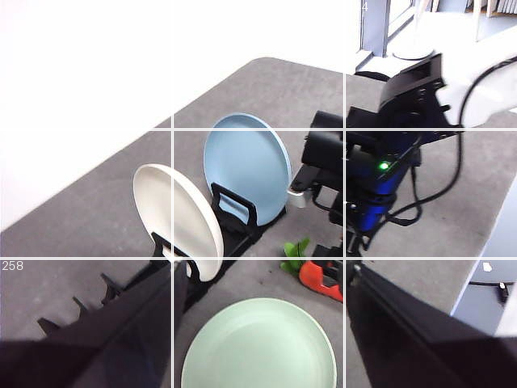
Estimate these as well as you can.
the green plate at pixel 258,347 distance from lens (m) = 0.519
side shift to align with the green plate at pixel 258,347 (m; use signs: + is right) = -0.008
